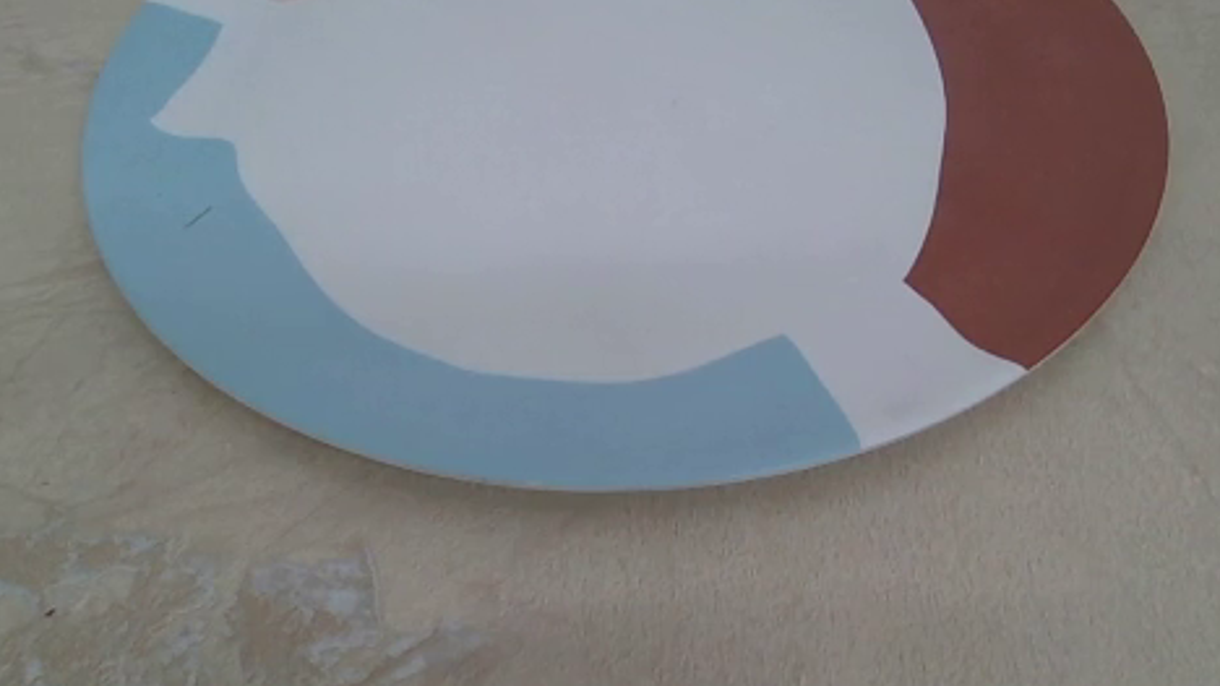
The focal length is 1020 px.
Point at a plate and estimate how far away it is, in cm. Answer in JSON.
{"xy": [561, 157], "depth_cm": 23.2}
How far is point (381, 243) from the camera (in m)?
0.22
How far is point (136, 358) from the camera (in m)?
0.20
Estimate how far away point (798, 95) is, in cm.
24.3
